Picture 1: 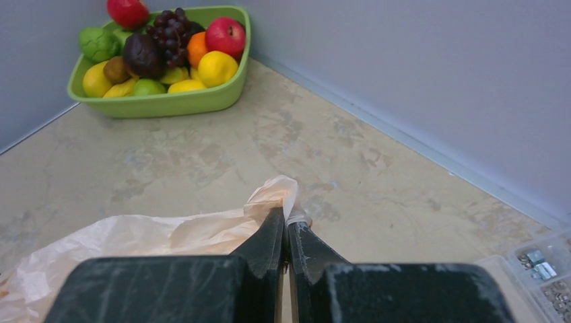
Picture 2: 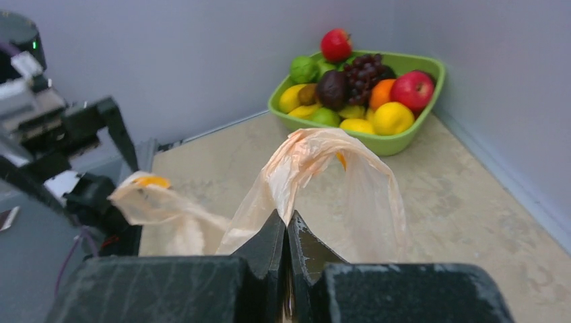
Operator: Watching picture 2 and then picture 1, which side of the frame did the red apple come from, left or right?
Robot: Right.
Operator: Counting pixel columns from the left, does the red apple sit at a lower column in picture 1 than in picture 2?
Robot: Yes.
